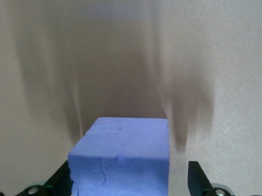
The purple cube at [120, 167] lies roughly 61 mm from the fingertips.
